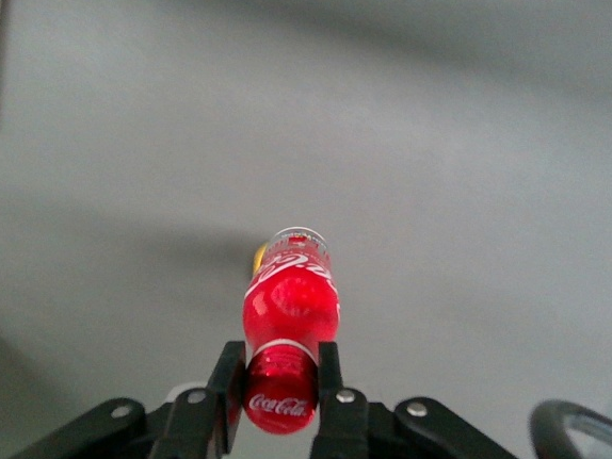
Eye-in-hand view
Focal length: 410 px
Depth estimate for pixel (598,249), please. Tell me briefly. I'd estimate 57 centimetres.
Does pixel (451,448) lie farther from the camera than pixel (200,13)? no
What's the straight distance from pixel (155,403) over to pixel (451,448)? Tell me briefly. approx 63 centimetres
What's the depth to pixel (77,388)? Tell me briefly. Depth: 62 centimetres.
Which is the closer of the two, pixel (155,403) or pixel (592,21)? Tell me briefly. The closer one is pixel (592,21).
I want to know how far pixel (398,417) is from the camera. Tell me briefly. 10 centimetres from the camera.
